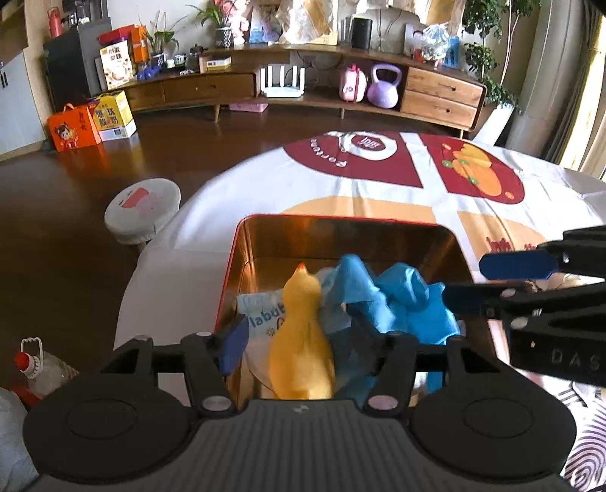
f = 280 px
### Checking: how far is the table at pixel [303, 189] from my camera right now in meters?
approx. 0.35 meters

### How much distance separates the camera from the round stool at pixel [142, 208] in meters?
approx. 0.78 meters

### What depth does the camera see the spot at [500, 249] at in meters?
approx. 0.30 meters

